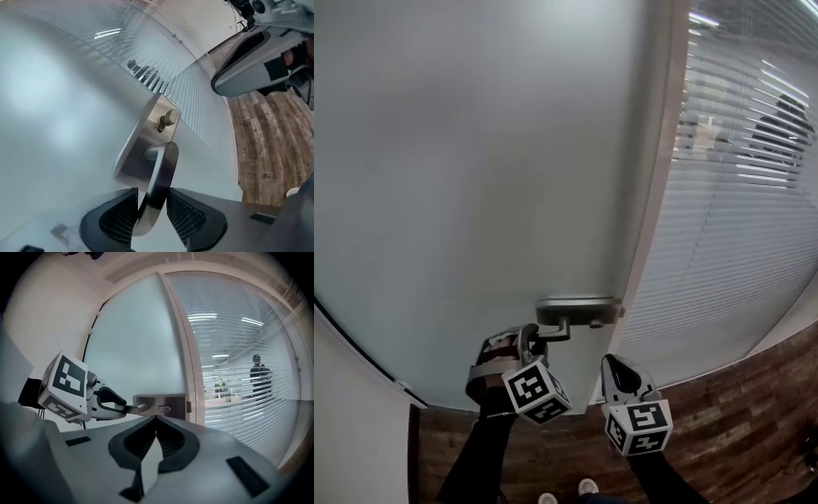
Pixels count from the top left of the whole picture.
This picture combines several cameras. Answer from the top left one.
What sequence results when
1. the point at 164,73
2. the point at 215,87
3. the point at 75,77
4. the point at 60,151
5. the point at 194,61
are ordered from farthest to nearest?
the point at 194,61
the point at 164,73
the point at 75,77
the point at 60,151
the point at 215,87

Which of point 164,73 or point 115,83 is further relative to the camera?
point 164,73

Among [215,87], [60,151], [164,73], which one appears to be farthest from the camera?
[164,73]

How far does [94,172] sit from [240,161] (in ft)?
3.712

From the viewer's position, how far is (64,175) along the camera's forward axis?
12.6 cm

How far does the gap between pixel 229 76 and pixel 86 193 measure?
27.4 cm

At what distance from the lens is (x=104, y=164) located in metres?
0.181

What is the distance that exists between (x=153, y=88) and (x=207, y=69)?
1199mm

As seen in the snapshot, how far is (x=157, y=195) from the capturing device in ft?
0.281

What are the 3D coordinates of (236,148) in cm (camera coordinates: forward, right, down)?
(86.5, 83.4, 21.3)

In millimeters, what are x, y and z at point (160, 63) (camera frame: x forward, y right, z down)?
(454, 20, -306)

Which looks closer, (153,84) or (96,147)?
(96,147)

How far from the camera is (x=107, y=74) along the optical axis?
25.6 centimetres

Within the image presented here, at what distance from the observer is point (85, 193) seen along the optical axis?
135 mm

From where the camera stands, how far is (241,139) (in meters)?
0.890

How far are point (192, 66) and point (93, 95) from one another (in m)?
0.884

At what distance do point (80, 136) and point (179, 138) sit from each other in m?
0.284

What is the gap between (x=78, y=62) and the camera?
0.686 feet

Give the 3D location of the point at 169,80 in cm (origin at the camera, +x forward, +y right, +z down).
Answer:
(44.2, 5.6, -20.8)

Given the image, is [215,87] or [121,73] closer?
[215,87]

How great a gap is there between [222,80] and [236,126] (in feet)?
4.287

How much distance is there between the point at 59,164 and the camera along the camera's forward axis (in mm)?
126

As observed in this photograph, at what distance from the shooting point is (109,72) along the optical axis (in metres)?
0.262
